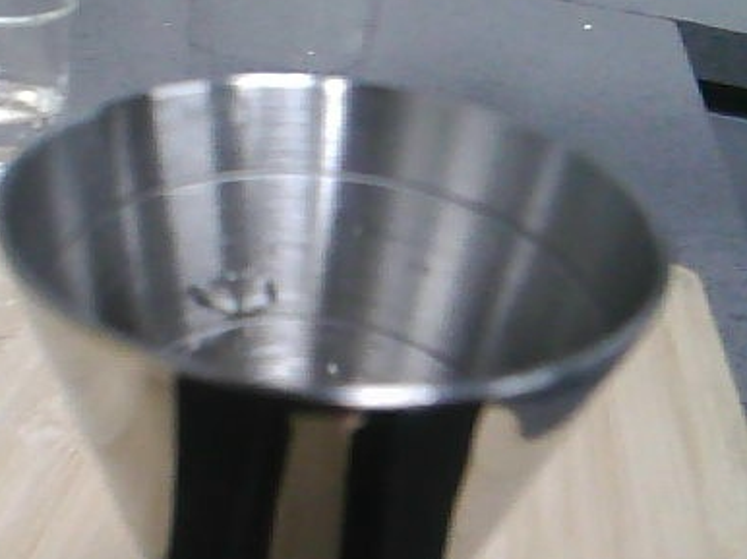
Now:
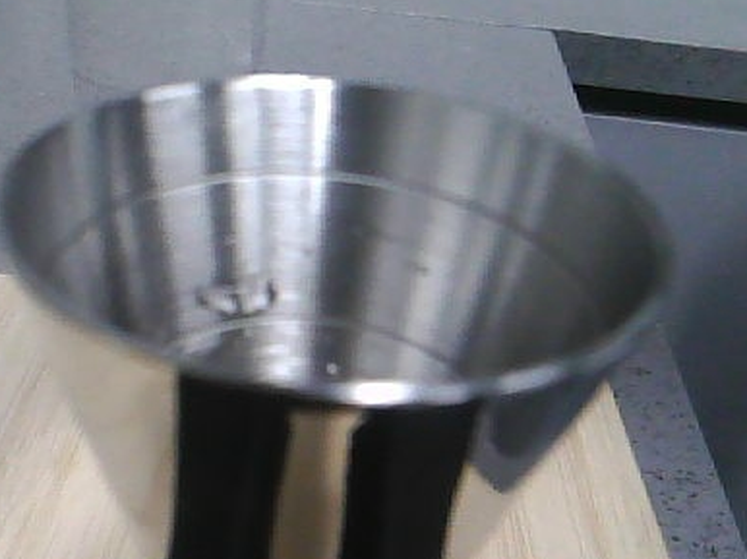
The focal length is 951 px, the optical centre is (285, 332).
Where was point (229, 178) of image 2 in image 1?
moved
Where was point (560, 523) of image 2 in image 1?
[648, 419]
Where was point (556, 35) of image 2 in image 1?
[680, 26]
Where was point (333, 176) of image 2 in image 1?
moved
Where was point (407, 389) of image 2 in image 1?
moved
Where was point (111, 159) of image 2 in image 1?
moved
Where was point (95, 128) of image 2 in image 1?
moved
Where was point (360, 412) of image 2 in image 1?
moved
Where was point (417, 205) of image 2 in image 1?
moved
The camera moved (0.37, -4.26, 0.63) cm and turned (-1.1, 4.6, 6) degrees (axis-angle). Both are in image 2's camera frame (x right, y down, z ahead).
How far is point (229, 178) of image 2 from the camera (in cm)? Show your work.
Same point in image 1: it moved, so can't triangulate
Depth by eye: about 10.8 cm
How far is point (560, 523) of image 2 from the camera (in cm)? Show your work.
Same point in image 1: (648, 419)
Lens distortion: small
Corrected for the turn = (648, 419) rotated by (1.1, -4.6, -6) degrees = (569, 365)
Parallax in y = 365 - 523 = -158 px
Pixels from centre = 365 - 332 = 33 px
Depth = (focal length * move down - pixels from centre * move ahead) / parallax = (951 * (-4.26) - 33 * 0.63) / (-158) = (-4051.26 - 20.79) / (-158) = -4072.05 / (-158) = 25.8 cm
